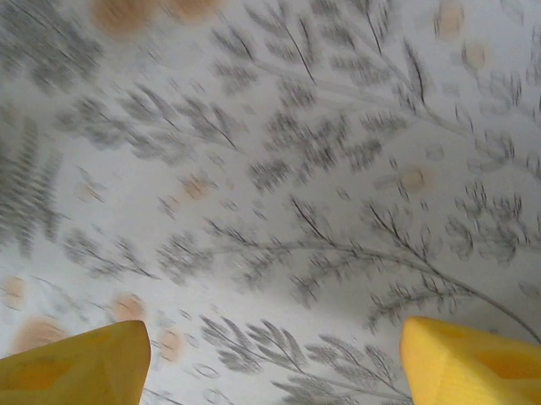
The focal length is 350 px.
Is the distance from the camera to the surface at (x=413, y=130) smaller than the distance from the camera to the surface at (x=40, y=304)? yep
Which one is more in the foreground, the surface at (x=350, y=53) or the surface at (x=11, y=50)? the surface at (x=350, y=53)
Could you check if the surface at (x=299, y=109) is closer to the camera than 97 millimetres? nope
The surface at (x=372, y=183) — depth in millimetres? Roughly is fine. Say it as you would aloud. one hundred forty-five millimetres
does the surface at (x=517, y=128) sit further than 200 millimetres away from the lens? nope
